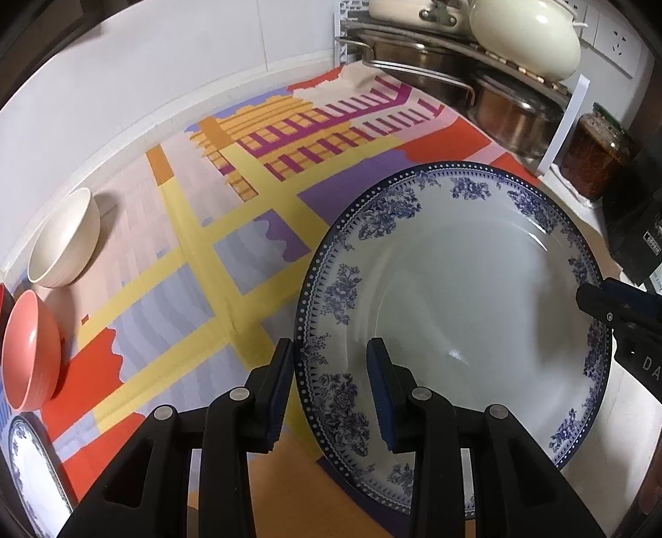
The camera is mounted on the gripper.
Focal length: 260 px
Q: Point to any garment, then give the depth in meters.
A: I can't spot any garment.
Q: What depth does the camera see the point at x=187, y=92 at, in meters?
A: Around 0.274 m.
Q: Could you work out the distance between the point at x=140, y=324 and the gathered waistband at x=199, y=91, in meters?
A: The camera can't see the gathered waistband from here.
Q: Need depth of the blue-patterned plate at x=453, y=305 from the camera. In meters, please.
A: About 0.135 m from the camera.
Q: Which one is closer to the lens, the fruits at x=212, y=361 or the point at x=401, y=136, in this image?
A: The camera can't see the fruits from here.
